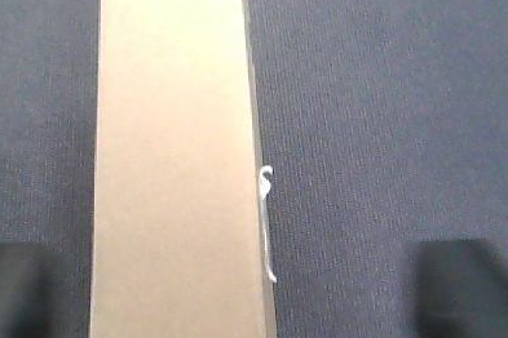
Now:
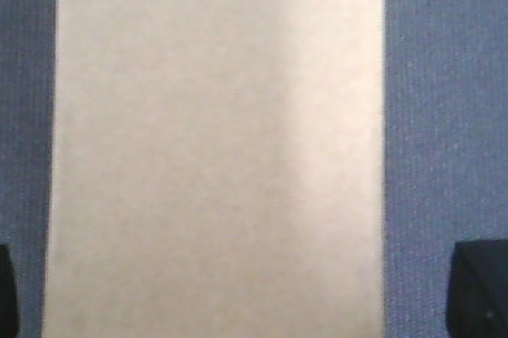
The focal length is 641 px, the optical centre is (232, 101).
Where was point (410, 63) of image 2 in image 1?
[343, 220]
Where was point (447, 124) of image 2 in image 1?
[377, 264]
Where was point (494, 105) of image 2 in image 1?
[410, 246]
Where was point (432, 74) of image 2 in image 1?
[360, 227]
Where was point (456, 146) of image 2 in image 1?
[386, 280]
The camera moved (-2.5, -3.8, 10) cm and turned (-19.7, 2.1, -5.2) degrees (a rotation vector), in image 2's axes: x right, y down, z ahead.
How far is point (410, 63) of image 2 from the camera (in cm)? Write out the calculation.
Same point in image 1: (343, 220)
Lens distortion: small
Without the rotation = (343, 220) rotated by (19.7, -2.1, 5.2) degrees = (317, 6)
Shift in x = 317 - 410 = -93 px
Pixels from centre = 317 - 232 = 85 px
Depth = (focal length * move right - pixels from centre * move ahead) / shift = (641 * (-2.5) - 85 * 10) / (-93) = (-1602.5 - 850) / (-93) = -2452.5 / (-93) = 26.4 cm
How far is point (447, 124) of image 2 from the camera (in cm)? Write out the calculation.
Same point in image 1: (377, 264)
Lens distortion: small
Without the rotation = (377, 264) rotated by (19.7, -2.1, 5.2) degrees = (344, 51)
Shift in x = 344 - 447 = -103 px
Pixels from centre = 344 - 232 = 112 px
Depth = (focal length * move right - pixels from centre * move ahead) / shift = (641 * (-2.5) - 112 * 10) / (-103) = (-1602.5 - 1120) / (-103) = -2722.5 / (-103) = 26.4 cm
